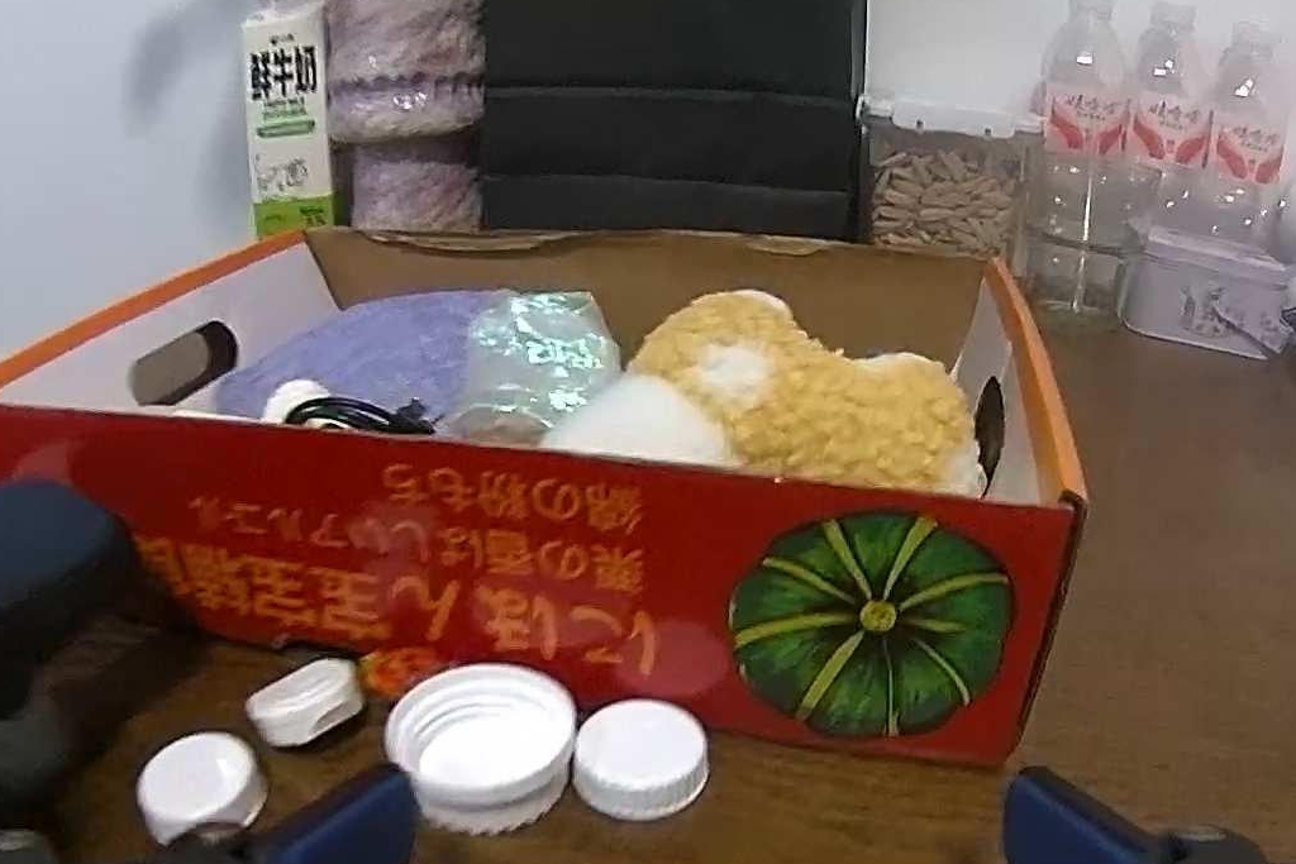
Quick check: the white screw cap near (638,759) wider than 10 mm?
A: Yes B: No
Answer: A: Yes
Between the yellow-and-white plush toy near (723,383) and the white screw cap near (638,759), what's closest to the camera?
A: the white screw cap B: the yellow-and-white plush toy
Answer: A: the white screw cap
